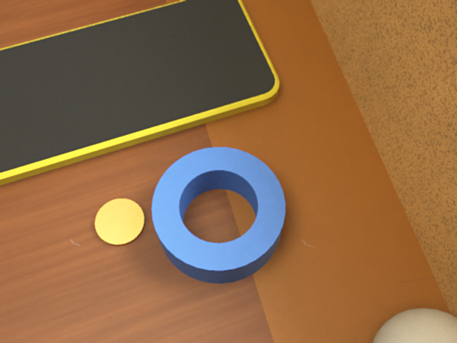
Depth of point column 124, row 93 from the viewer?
around 25.9 cm
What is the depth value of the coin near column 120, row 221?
around 23.7 cm
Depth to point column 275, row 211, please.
around 22.0 cm
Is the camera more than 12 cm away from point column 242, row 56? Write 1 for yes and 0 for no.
1
